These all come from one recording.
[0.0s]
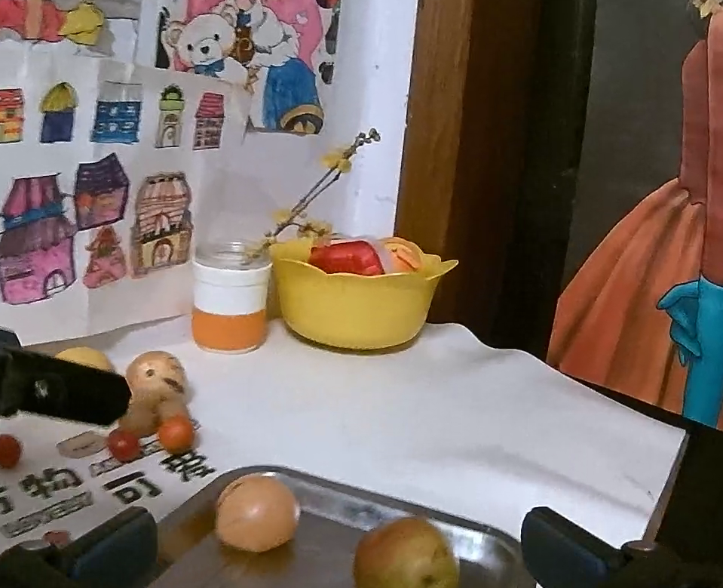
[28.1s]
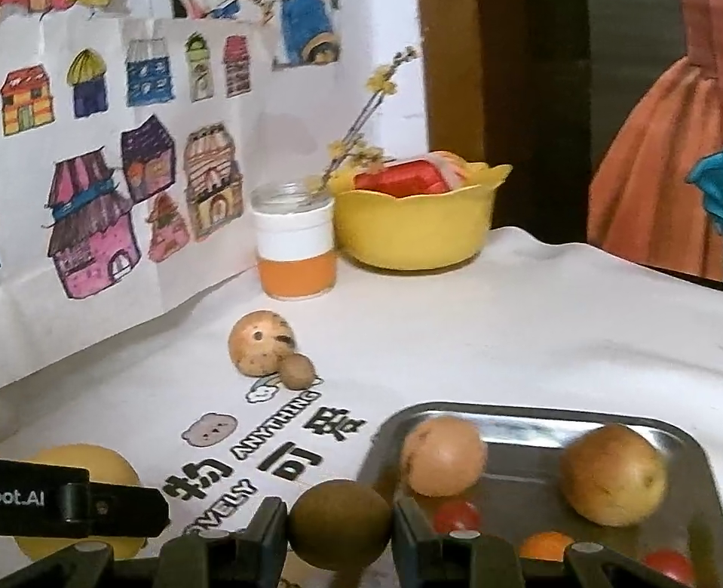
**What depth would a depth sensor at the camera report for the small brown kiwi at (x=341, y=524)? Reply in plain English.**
Around 12.4 cm.

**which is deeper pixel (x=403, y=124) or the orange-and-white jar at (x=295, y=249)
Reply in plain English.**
That would be pixel (x=403, y=124).

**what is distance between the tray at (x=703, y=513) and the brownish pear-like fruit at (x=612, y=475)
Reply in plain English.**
Roughly 6.9 cm in a straight line.

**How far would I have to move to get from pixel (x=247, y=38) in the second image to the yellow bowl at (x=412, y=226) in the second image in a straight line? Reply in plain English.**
Straight line: 25.9 cm.

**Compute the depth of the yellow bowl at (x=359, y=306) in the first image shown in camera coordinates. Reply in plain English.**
Roughly 58.1 cm.

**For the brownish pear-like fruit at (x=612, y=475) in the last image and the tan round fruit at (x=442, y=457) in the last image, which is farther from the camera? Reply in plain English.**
It would be the tan round fruit.

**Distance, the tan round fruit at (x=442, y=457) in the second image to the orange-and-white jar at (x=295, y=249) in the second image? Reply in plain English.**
Looks like 31.0 cm.

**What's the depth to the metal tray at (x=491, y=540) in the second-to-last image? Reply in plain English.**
It's 30.7 cm away.

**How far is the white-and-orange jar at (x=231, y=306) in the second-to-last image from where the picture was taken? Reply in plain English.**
About 56.9 cm from the camera.

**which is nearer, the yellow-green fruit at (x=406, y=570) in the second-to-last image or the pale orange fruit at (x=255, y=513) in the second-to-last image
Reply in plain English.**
The yellow-green fruit is closer to the camera.

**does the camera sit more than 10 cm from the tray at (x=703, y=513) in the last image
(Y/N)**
Y.

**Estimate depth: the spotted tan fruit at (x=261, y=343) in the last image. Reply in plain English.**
42.0 cm from the camera.

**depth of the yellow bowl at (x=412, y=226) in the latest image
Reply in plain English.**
It's roughly 56.6 cm from the lens.

